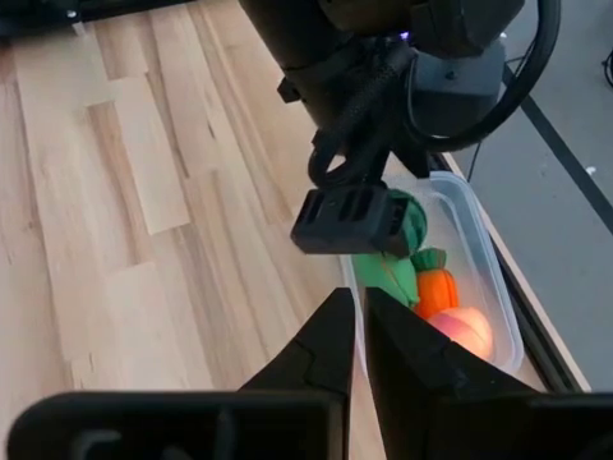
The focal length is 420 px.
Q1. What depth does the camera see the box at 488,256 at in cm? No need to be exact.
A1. Looks like 34cm.

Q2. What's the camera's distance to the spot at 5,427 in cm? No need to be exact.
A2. Roughly 34cm from the viewpoint.

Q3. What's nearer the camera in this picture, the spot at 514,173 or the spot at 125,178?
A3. Closer: the spot at 125,178

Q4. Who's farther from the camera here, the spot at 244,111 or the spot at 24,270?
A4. That would be the spot at 244,111.

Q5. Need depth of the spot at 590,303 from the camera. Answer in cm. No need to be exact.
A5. Roughly 129cm from the viewpoint.

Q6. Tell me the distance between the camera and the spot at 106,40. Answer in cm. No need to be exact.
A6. 52cm from the camera.

